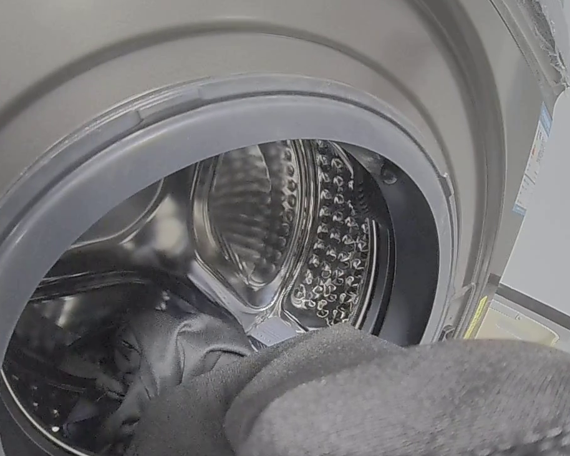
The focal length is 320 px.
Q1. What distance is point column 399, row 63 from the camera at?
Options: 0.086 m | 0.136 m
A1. 0.136 m

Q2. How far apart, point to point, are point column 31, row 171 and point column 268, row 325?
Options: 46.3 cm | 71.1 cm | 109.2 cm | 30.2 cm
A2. 46.3 cm

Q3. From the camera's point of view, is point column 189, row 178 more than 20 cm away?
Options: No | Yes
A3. Yes

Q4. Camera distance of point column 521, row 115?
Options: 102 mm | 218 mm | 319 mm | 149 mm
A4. 218 mm

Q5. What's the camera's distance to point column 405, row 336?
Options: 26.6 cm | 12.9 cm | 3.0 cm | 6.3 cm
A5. 26.6 cm

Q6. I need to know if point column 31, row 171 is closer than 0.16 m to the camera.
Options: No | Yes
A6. Yes

